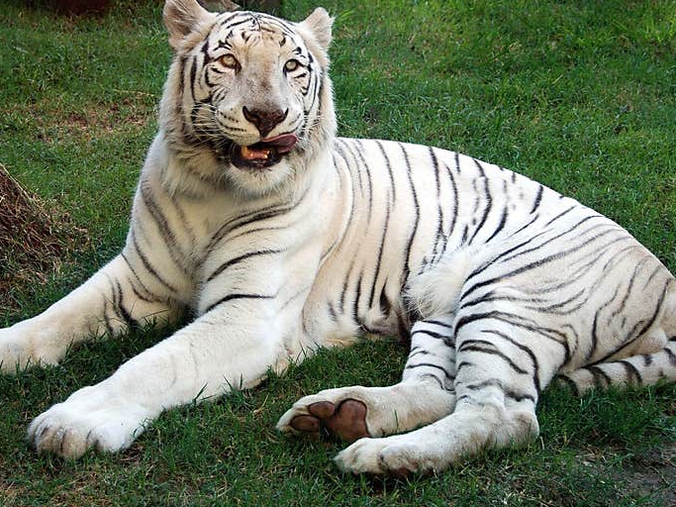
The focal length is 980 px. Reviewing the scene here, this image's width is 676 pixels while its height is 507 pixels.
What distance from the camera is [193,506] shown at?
2.73m

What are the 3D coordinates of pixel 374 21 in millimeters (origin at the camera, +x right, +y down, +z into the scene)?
(273, -1736, 7400)

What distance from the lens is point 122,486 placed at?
9.09 ft

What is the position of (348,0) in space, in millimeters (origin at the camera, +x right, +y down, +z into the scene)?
(83, -1955, 7646)

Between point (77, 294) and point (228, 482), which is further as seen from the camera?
point (77, 294)

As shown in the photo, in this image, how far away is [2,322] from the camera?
147 inches

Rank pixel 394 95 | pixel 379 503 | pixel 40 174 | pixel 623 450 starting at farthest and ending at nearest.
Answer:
pixel 394 95, pixel 40 174, pixel 623 450, pixel 379 503

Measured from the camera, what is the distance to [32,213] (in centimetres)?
425

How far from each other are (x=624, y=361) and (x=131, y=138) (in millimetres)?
3296

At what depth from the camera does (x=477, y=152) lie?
568 cm

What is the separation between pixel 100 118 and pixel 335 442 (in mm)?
3512

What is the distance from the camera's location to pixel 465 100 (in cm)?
634

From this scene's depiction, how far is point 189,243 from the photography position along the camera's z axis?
11.8 ft

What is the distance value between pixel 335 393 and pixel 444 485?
442 mm

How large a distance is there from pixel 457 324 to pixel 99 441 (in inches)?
52.4

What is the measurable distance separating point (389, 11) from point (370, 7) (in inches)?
5.8

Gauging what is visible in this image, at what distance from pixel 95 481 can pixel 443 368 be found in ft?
4.29

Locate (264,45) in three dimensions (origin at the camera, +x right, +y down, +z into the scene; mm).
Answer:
(-253, -720, 3405)

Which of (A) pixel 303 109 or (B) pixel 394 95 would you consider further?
(B) pixel 394 95

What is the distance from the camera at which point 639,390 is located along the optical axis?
3.48m

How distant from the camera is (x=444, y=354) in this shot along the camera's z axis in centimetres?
357

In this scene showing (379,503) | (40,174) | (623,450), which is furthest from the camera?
(40,174)

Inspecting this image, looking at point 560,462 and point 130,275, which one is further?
point 130,275
